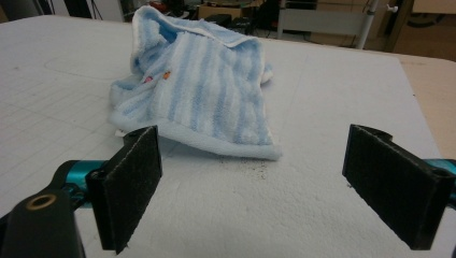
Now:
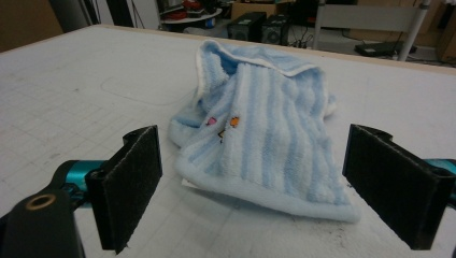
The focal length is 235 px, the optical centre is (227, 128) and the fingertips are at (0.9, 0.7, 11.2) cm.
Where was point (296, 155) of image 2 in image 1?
[224, 104]
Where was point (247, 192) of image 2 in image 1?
[174, 132]
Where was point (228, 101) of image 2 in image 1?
[164, 61]
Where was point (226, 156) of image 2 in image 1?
[155, 102]
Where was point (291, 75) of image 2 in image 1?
[232, 46]
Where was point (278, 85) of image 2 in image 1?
[215, 51]
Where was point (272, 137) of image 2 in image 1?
[202, 88]
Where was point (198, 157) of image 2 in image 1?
[133, 111]
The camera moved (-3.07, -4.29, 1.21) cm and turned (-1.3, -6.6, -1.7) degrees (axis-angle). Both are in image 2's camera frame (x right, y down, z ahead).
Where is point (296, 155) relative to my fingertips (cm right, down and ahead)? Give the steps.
In image 1: (224, 104)
Lens distortion: small
Without the rotation = (224, 104) rotated by (1.3, 6.6, 1.7) degrees = (252, 99)
Parallax in y = 99 - 155 = -56 px
Pixels from centre = 99 - 128 = -29 px
Depth = (focal length × move down - pixels from centre × move ahead) / parallax = (235 × (-4.29) - (-29) × 1.21) / (-56) = (-1008.15 - (-35.09)) / (-56) = -973.06 / (-56) = 17.4 cm
Right of the camera = (x - centre x) × depth / focal length = (296 - 227) × 17.4 / 235 = 5.1 cm
Down from the camera = (y - centre y) × depth / focal length = (155 - 128) × 17.4 / 235 = 2.0 cm
Offset = (right, down, depth) - fingertips = (5.1, 2.0, 17.4) - (0.9, 0.7, 11.2) = (4.2, 1.3, 6.2) cm
Would closing now pinch that exact spot? no
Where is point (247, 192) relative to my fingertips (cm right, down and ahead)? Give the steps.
In image 1: (174, 132)
Lens distortion: small
Without the rotation = (174, 132) rotated by (1.3, 6.6, 1.7) degrees = (202, 125)
Parallax in y = 125 - 192 = -67 px
Pixels from centre = 125 - 128 = -3 px
Depth = (focal length × move down - pixels from centre × move ahead) / parallax = (235 × (-4.29) - (-3) × 1.21) / (-67) = (-1008.15 - (-3.63)) / (-67) = -1004.52 / (-67) = 15.0 cm
Right of the camera = (x - centre x) × depth / focal length = (247 - 227) × 15.0 / 235 = 1.3 cm
Down from the camera = (y - centre y) × depth / focal length = (192 - 128) × 15.0 / 235 = 4.1 cm
Offset = (right, down, depth) - fingertips = (1.3, 4.1, 15.0) - (0.9, 0.7, 11.2) = (0.4, 3.4, 3.8) cm
Would closing now pinch that exact spot? no
